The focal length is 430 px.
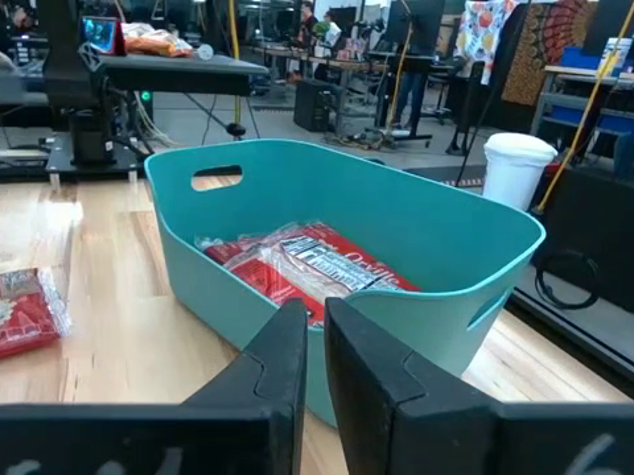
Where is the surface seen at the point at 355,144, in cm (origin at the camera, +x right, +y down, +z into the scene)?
(33.4, -82.1, 384.3)

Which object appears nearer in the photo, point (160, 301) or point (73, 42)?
point (160, 301)

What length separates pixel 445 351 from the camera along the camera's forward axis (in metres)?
0.234

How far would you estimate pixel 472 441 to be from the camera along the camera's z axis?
0.044 meters

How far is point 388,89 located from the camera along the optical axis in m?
3.790

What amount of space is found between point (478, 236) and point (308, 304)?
0.456ft

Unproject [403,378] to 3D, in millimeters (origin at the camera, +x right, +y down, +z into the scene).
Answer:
(13, 22, 67)

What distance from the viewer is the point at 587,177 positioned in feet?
6.622

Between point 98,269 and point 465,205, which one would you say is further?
point 98,269

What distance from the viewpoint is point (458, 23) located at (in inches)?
147.84

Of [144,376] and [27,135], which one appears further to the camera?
[27,135]

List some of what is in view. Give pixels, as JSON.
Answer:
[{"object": "basket", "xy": [315, 335]}]

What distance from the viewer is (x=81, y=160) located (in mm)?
601

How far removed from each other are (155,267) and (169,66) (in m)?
0.655

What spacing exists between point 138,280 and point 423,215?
0.870 feet

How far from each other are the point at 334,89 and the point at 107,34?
3166 mm

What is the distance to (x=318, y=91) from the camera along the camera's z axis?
390.5cm

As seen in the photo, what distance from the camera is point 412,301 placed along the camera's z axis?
19.8 centimetres
